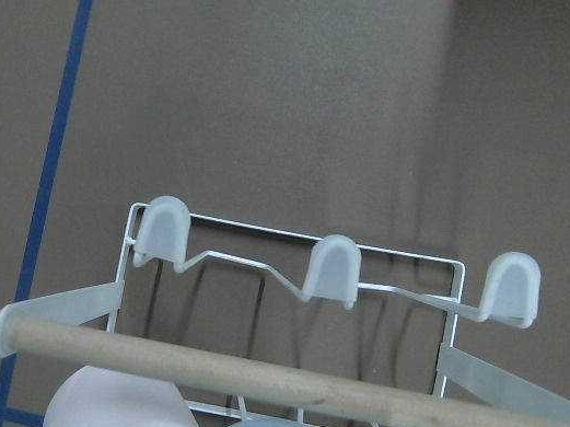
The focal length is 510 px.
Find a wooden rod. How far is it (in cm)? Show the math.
Location: (184, 366)
Edge pixels: (293, 407), (300, 370)
Size in pixels = sqrt((300 - 293)^2 + (407 - 370)^2) = 38 px
Physical size ≈ 1.3 cm
Distance from the camera = focal length * physical size / size in pixels = 510 * 1.3 / 38 = 17.4 cm
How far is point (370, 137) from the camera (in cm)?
34.9
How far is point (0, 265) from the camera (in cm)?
35.9
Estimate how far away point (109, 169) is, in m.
0.356
